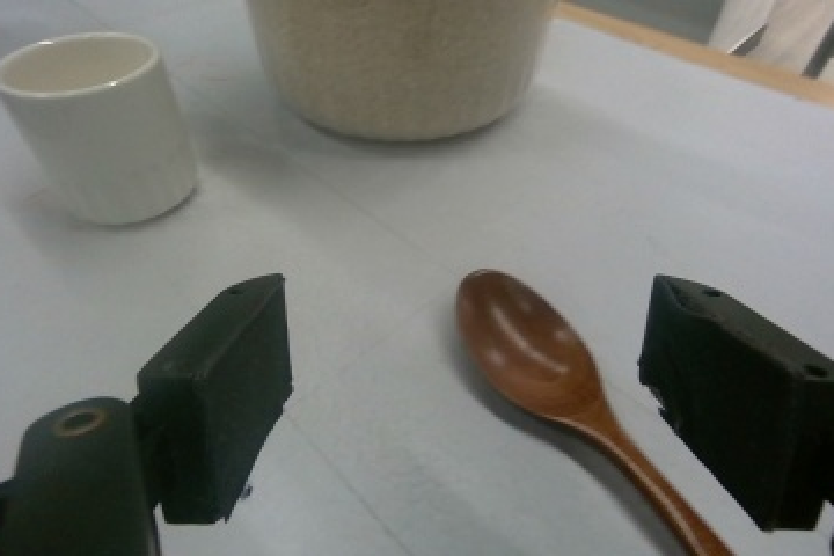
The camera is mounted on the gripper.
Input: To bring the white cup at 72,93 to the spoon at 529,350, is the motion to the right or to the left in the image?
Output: Right.
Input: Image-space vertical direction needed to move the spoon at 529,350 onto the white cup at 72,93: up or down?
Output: Up.
